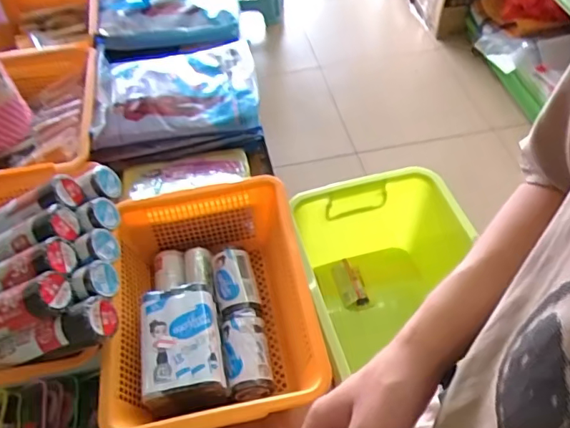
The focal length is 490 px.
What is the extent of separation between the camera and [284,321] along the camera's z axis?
32.61 inches

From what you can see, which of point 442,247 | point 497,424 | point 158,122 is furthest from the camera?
point 442,247

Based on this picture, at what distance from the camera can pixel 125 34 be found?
45.93 inches

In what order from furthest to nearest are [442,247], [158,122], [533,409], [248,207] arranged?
[442,247]
[158,122]
[248,207]
[533,409]

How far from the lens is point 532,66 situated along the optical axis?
2.201 meters

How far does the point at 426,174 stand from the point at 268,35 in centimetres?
189.5

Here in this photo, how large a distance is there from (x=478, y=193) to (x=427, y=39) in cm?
98.8

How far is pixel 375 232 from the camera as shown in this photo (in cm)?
129.2

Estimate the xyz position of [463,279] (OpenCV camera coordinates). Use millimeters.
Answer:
(145, 53, 402)

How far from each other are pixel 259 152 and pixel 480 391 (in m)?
0.762

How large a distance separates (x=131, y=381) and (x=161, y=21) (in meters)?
0.891

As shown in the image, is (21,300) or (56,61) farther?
(56,61)

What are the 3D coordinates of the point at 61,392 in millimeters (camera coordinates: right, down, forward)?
(-316, 253, 699)

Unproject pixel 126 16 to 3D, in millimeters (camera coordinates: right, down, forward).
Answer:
(-383, -478, 1196)

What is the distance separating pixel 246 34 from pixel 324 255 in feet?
6.160

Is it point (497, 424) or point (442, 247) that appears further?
point (442, 247)

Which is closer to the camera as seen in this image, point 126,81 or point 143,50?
point 126,81

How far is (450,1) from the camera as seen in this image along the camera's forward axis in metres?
2.374

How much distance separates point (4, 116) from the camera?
0.651 meters

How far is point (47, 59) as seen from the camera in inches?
40.98

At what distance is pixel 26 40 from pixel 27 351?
83.5 centimetres

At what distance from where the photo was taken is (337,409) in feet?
1.291

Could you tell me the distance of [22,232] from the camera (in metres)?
0.684
